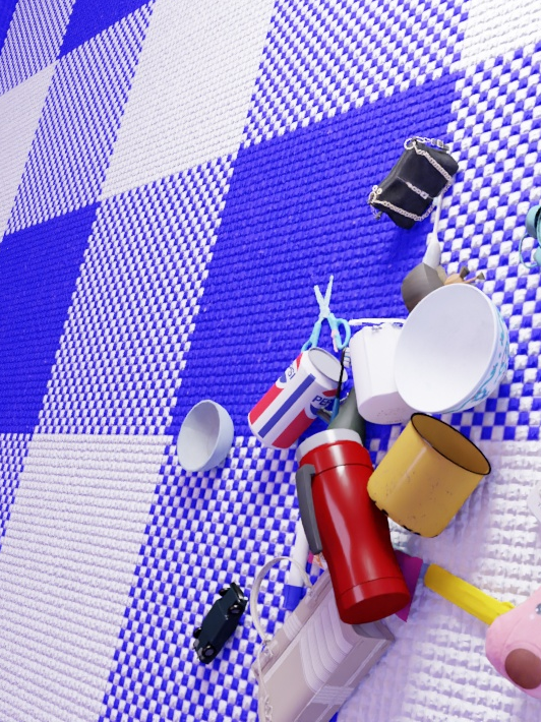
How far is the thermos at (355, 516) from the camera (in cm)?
100.4
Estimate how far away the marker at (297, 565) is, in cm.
114.8
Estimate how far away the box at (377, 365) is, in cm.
109.4
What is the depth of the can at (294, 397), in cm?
120.5
